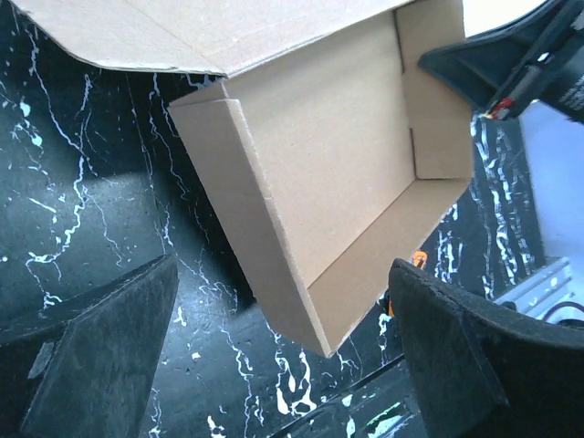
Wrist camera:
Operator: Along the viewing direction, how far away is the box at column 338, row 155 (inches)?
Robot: 12.4
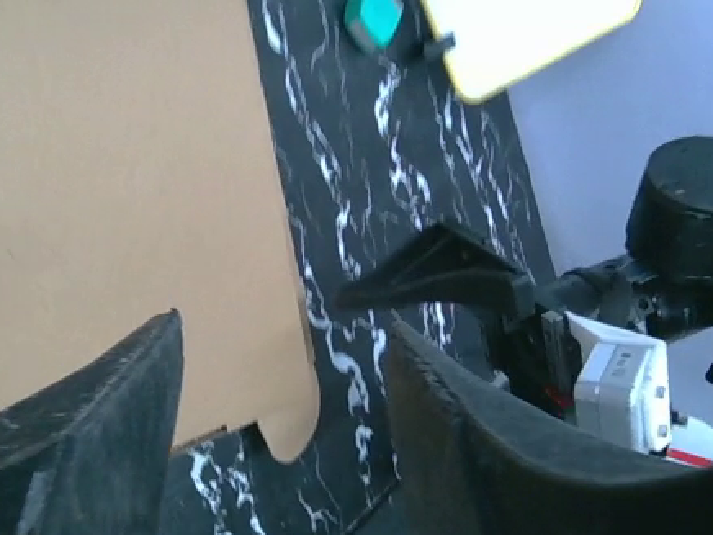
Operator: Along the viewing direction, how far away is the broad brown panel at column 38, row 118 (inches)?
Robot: 9.3
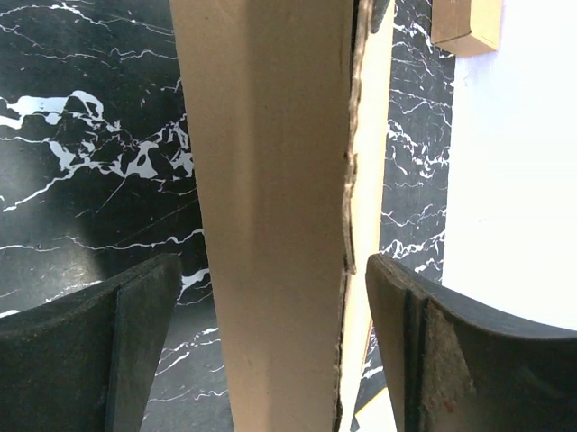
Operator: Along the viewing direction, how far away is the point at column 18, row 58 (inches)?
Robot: 8.3
